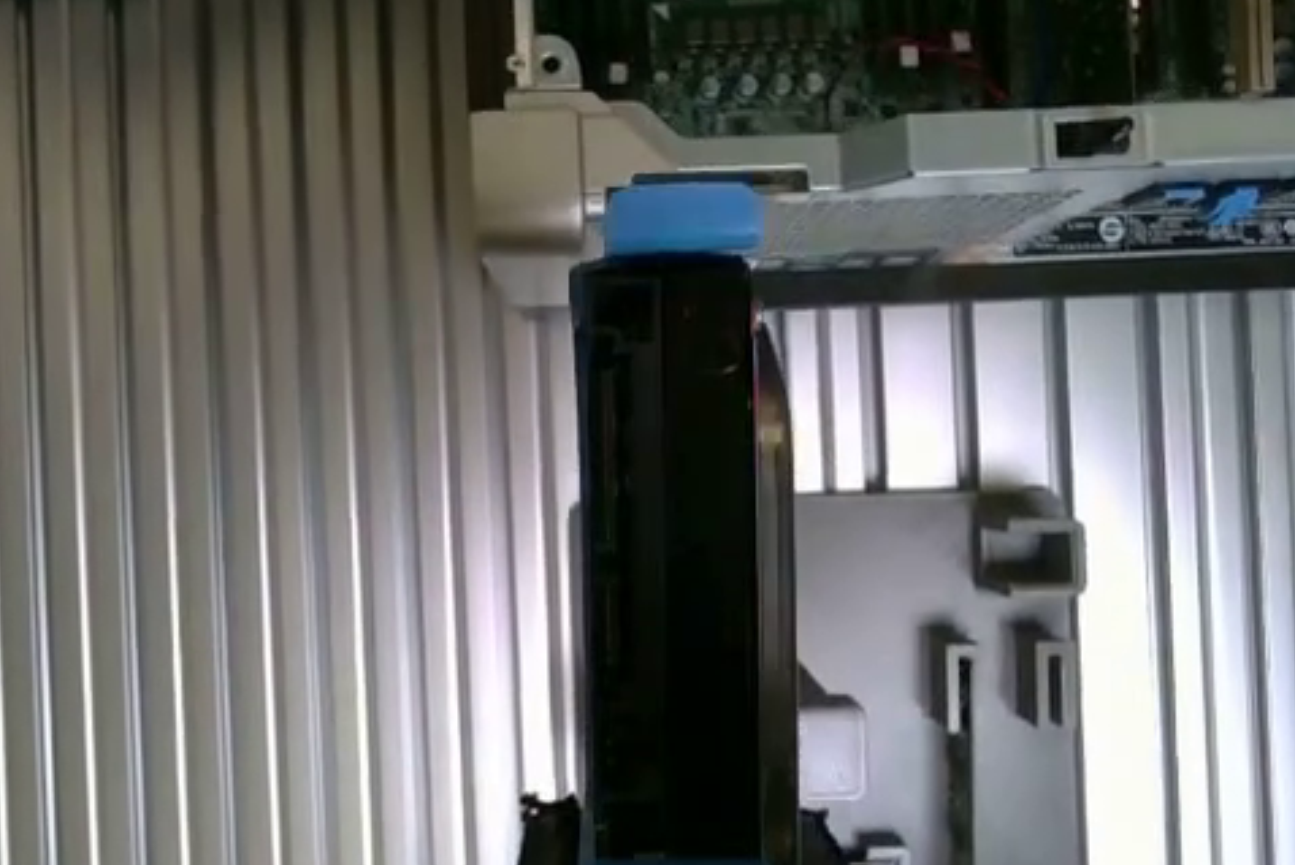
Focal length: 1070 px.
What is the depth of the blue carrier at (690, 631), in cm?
11.5
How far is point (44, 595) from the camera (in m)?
0.458
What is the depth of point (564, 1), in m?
0.433
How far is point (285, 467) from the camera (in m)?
0.454
